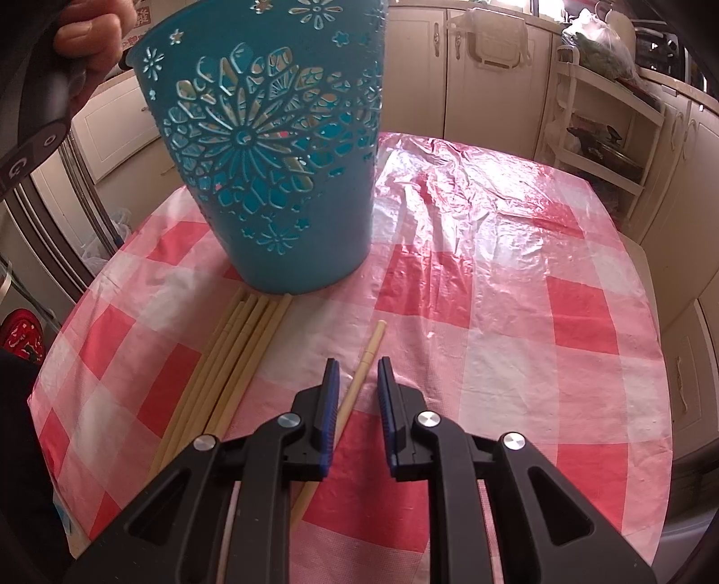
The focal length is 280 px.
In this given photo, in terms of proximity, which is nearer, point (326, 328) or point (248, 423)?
point (248, 423)

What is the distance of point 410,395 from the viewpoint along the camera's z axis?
0.093 metres

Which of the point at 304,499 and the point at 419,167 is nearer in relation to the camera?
the point at 304,499

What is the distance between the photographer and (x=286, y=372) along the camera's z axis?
13.1 cm

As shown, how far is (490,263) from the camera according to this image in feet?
0.554

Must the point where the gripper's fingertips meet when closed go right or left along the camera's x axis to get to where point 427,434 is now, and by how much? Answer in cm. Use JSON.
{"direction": "right", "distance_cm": 1.9}

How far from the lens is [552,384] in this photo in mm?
113

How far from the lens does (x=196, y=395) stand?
0.122 m

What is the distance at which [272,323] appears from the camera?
149mm

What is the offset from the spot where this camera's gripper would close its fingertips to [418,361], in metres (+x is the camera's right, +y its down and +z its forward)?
(0.027, -0.007, 0.002)

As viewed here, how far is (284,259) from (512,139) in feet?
3.490

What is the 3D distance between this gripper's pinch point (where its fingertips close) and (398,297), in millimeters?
52

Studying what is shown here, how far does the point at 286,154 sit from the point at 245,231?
4.7cm

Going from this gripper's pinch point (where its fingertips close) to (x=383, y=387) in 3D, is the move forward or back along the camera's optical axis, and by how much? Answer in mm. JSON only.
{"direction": "back", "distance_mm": 26}

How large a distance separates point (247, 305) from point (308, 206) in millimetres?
75

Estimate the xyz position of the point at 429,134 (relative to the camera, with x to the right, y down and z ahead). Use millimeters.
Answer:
(275, -651, 917)

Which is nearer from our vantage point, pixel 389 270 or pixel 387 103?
pixel 389 270

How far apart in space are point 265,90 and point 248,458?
114 millimetres

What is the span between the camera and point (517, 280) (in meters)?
0.159

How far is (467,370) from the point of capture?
125mm

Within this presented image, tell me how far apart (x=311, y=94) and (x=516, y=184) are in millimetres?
241

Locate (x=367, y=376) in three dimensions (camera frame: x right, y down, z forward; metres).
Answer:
(0.004, 0.036, 0.128)

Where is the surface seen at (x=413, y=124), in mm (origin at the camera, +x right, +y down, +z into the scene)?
(209, -687, 906)

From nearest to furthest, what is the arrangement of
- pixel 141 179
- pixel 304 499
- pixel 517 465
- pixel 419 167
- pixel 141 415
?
1. pixel 517 465
2. pixel 304 499
3. pixel 141 415
4. pixel 419 167
5. pixel 141 179

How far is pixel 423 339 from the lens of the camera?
0.138m

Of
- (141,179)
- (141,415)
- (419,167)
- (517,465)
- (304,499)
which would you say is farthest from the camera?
(141,179)

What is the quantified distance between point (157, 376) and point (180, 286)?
2.86 inches
